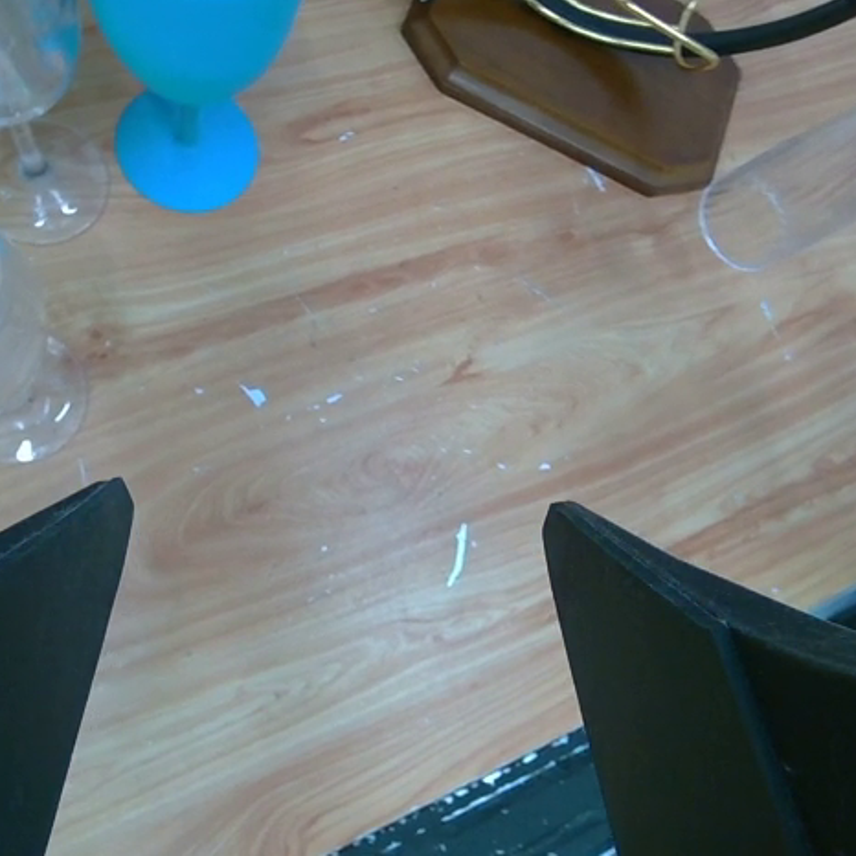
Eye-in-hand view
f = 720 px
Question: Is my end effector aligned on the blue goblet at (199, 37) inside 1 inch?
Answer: No

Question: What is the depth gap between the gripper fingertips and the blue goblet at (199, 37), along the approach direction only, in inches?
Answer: 7

